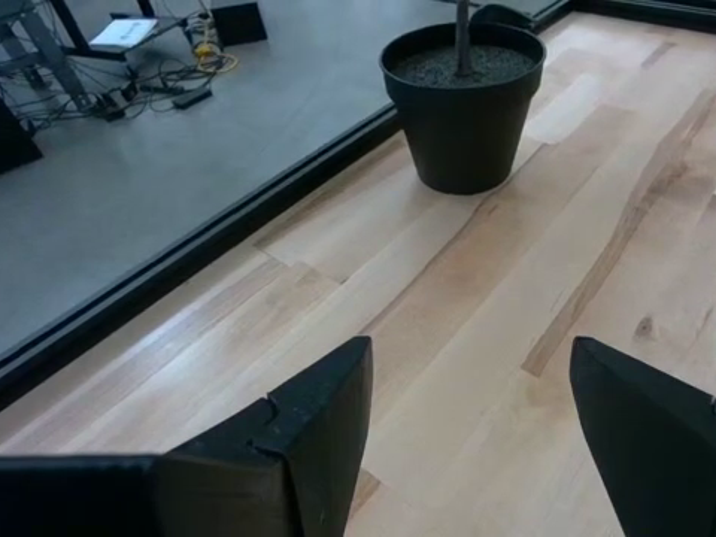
how much further forward from the fingertips to the plant pot at column 464, row 102
=> 9.4 in forward.
up or down in the cam view to aim at the plant pot at column 464, row 102
=> Direction: up.
